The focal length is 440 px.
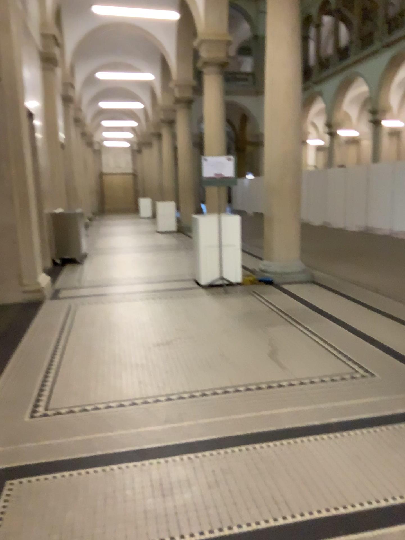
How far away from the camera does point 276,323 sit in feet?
14.7

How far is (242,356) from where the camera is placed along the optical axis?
364cm

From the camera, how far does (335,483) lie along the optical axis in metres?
2.08

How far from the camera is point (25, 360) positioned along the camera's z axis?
372 centimetres

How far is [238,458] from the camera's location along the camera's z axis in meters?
2.31

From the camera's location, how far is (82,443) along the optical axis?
8.16 feet

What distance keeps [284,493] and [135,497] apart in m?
0.69

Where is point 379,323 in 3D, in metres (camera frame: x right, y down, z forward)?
(1.74, 0.54, 4.36)

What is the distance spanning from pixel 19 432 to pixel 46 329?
78.1 inches

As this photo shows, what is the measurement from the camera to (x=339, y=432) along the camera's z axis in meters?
2.51

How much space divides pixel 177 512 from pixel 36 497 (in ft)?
2.21

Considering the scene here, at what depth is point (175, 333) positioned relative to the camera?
4.26 metres

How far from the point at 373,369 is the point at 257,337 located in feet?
3.58

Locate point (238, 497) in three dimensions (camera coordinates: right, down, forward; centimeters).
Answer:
(16, 104, 201)

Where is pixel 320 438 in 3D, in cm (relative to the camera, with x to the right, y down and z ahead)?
(65, 94, 245)

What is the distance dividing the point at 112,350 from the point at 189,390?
107 cm

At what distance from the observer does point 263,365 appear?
3471 millimetres
